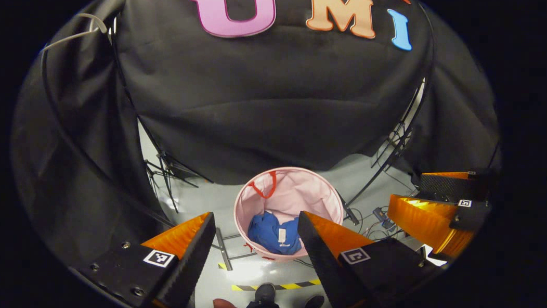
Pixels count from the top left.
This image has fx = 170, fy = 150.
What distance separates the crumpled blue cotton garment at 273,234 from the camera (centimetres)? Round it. 58cm
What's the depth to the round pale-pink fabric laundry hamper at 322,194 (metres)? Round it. 0.56m
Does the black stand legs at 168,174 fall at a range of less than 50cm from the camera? No
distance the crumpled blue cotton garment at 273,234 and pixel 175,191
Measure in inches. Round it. 33in
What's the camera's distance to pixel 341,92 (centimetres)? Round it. 60cm
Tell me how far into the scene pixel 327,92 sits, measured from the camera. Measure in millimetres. 588mm
